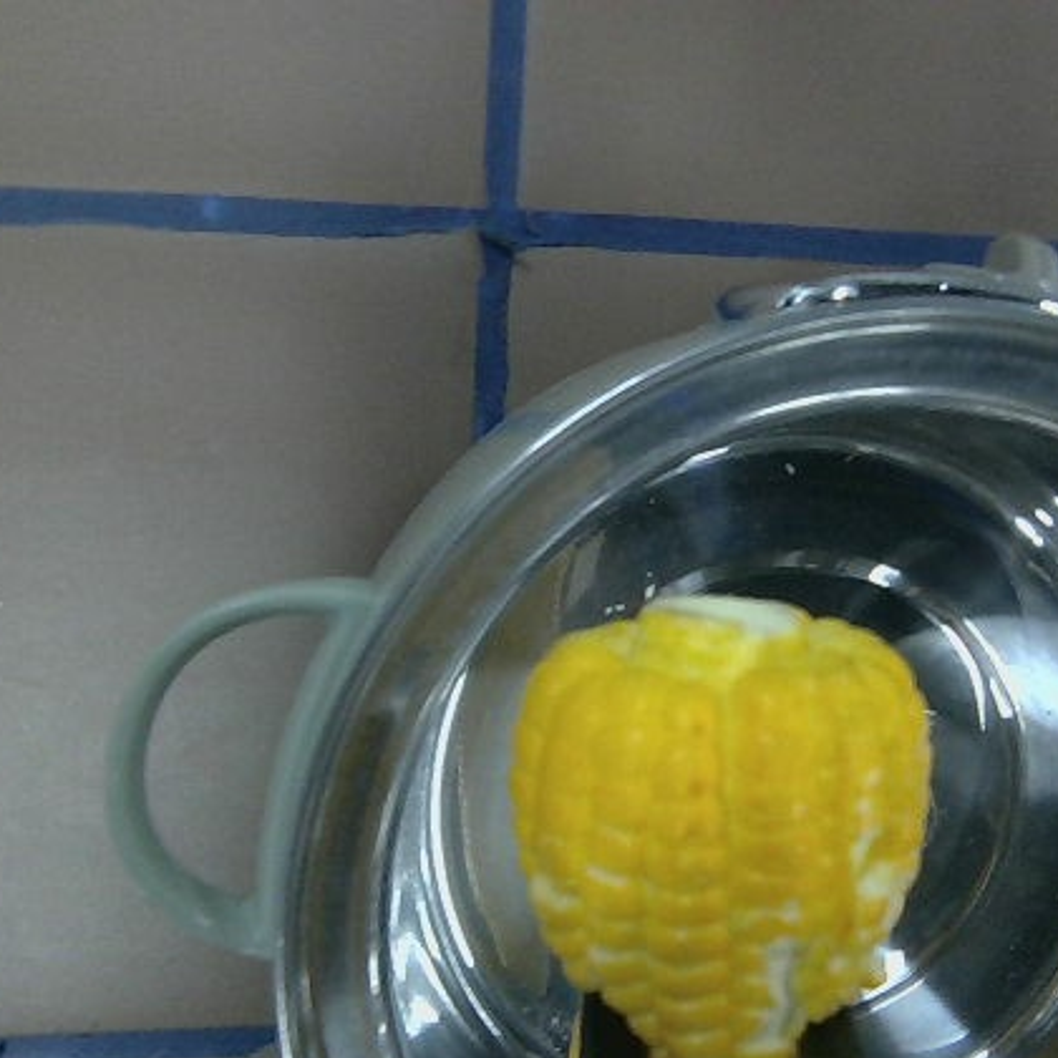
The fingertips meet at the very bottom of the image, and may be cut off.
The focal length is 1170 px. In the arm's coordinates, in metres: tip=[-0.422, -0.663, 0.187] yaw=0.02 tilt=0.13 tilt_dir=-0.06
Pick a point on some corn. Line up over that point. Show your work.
Corn: at (721, 769)
Spot straight below the gripper: (704, 1026)
Gap right in the picture ≈ -0.004 m
Gap up in the picture ≈ 0.044 m
Picture right, in the arm's axes = (cos(yaw), sin(yaw)) = (cos(0.02), sin(0.02)) = (1.000, 0.020)
Picture up, in the arm's axes = (-sin(yaw), cos(yaw)) = (-0.020, 1.000)
Move = gap right * picture right + gap up * picture up = -0.004 * (1.000, 0.020) + 0.044 * (-0.020, 1.000) = (-0.005, 0.044) m
Goal = tip + move = (-0.422, -0.663) + (-0.005, 0.044) = (-0.427, -0.619) m
Distance to move = sqrt((-0.005)^2 + 0.044^2) = 0.044 m
Lined up before the move (within 0.02 m)? 0.044 >= 0.02, so no
